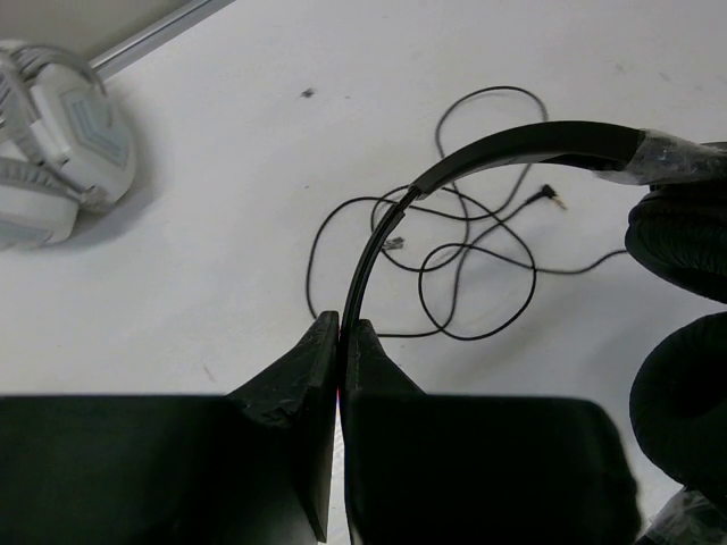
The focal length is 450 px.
- Report the depth difference of the surface at 661,324 with respect to the surface at 674,282. Spell it out.
- One hundred seventy-nine millimetres.
- Which of the surface at 707,231 and the surface at 187,268 is at the front, depth-wise?
- The surface at 707,231.
- depth of the surface at 424,233
Spell it out.
- Three hundred sixty-five millimetres.
- Find the distance between the surface at 561,51 and the camera. Spell it out.
- Three hundred ninety-nine millimetres.
- Tell me how far it is between the surface at 561,51 and the surface at 424,233. Spell it out.
- Two hundred fifteen millimetres.
- Is the surface at 464,200 less than 770 millimetres from the camera?
- Yep.
- Tell me how far it is between the surface at 661,324 and the surface at 464,200. Spell it out.
- One hundred seventy-five millimetres.
- Report the point-to-point distance between the surface at 707,231 and the surface at 674,282. Spell it out.
- Twenty-five millimetres.
